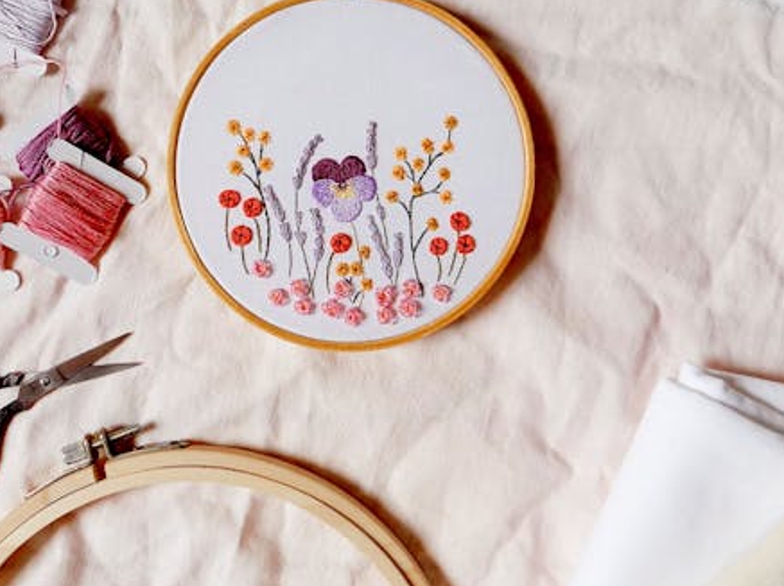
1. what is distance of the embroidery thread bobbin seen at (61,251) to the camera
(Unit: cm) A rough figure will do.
About 64 centimetres.
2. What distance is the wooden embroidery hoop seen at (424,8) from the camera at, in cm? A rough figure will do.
I'd say 64 centimetres.
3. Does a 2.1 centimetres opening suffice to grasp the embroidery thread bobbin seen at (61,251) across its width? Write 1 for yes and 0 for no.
0
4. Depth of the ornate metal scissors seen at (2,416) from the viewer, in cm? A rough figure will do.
The depth is 64 centimetres.
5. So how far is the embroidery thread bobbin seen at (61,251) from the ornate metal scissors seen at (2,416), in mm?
Straight line: 62 millimetres.
